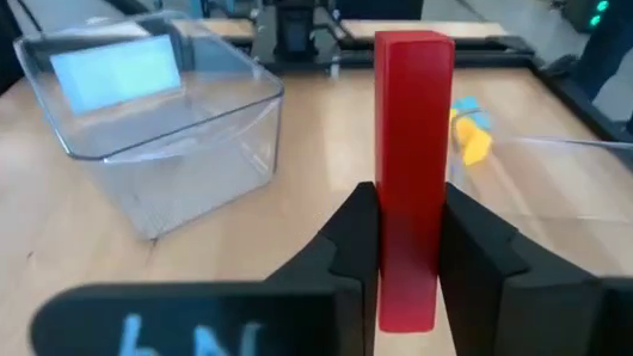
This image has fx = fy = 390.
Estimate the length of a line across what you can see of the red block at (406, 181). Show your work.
Physical span ≈ 1.6 cm
Opposite edges: (376, 181), (444, 181)
Span in the image = 444 - 376 = 68 px
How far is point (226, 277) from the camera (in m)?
0.288
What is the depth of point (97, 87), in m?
0.408
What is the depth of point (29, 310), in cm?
25.8
